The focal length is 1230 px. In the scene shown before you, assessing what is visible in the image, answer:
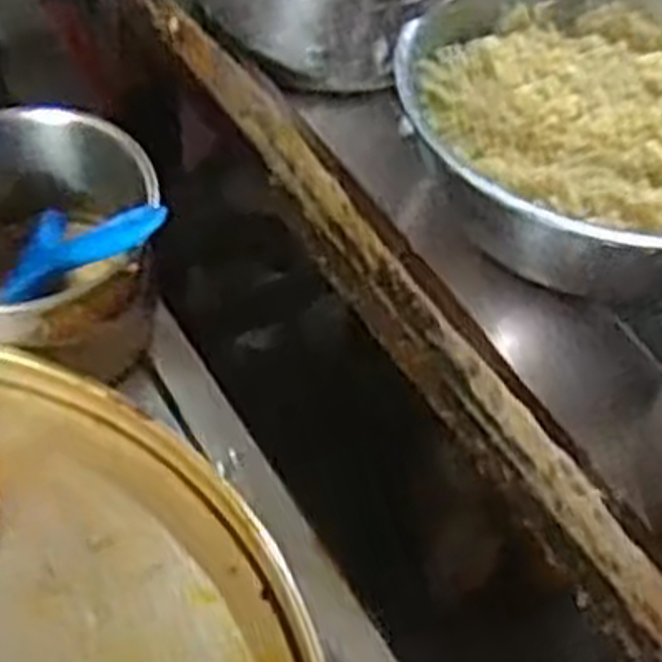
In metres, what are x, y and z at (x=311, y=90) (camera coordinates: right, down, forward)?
(-0.013, -0.163, 0.831)

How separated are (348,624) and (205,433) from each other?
0.150 meters

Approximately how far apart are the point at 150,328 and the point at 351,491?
29.89 inches

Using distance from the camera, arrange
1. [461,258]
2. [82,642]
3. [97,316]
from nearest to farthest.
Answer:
[82,642]
[97,316]
[461,258]

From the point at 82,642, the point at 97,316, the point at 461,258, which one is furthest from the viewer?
the point at 461,258

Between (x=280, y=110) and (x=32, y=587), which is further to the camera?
(x=280, y=110)

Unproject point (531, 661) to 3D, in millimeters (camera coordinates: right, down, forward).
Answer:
(231, 381, 1419)

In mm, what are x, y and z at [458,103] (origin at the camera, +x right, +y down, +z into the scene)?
(77, -138, 746)

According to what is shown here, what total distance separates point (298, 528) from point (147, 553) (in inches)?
3.95

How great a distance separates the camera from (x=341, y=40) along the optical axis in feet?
2.610

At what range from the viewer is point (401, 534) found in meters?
1.493

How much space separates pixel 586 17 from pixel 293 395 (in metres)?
0.834

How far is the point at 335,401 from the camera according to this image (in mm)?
1551

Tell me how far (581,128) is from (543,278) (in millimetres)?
92

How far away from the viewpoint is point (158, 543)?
25.76 inches

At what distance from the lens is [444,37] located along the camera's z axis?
32.96 inches

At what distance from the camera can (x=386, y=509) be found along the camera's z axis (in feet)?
4.946

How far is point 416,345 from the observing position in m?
0.698

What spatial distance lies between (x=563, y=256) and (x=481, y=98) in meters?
0.108

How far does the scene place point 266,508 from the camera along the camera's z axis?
2.379 feet

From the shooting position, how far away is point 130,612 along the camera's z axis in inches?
24.99

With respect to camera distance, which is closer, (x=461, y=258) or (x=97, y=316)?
(x=97, y=316)

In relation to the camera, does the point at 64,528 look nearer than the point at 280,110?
Yes
